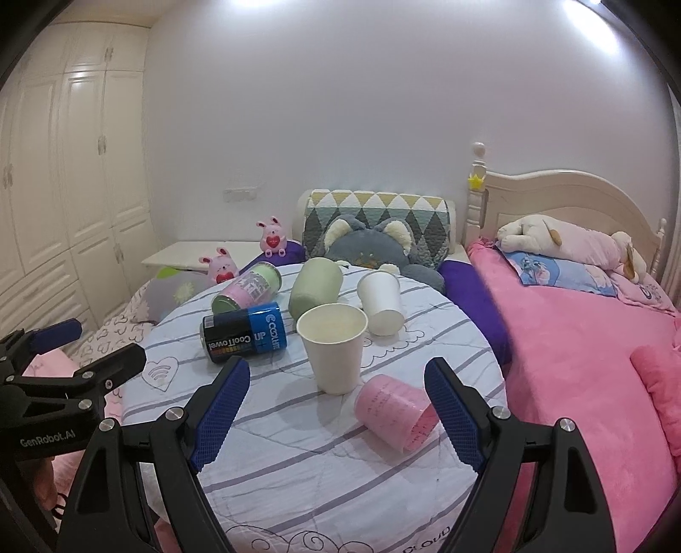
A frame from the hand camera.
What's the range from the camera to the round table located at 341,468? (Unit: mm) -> 201 millimetres.
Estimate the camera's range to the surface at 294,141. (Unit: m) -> 1.195 metres.
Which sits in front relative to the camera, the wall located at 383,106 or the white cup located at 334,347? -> The white cup.
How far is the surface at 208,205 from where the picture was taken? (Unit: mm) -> 1503 millimetres.
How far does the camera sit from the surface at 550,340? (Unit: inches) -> 21.1 inches.
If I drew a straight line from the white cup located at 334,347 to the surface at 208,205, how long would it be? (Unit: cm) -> 162.9 centimetres.
